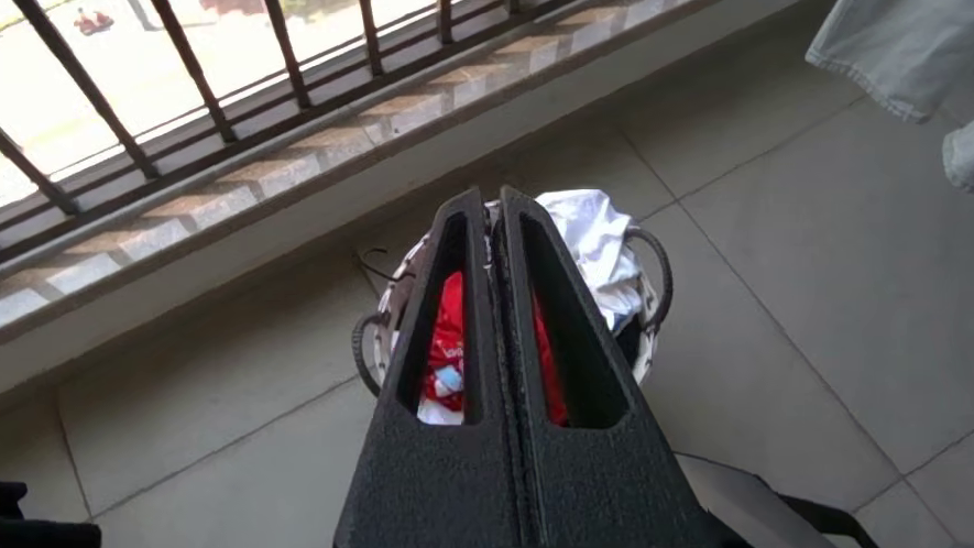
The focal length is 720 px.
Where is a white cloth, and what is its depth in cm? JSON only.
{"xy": [589, 220], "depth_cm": 101.0}
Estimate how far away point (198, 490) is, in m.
1.25
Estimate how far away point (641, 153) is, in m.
1.47
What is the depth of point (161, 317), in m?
1.31
